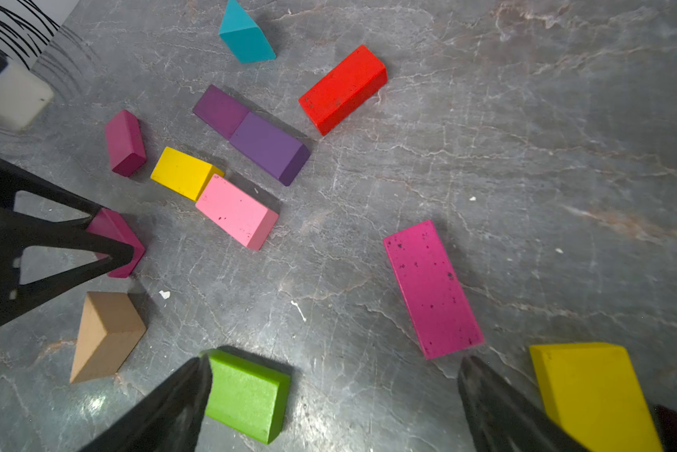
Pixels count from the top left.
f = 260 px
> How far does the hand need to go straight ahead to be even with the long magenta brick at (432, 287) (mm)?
43 mm
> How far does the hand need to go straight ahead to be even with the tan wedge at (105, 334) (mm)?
61 mm
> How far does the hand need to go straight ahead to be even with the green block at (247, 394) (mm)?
30 mm
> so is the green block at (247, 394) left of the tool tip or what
Yes
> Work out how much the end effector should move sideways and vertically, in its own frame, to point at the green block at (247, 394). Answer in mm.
Left: 51 mm / down: 62 mm
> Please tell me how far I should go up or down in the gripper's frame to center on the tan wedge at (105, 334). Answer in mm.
Down: 54 mm
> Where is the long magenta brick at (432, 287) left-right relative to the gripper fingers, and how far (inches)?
Right: 2 in
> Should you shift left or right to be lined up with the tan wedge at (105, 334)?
Left
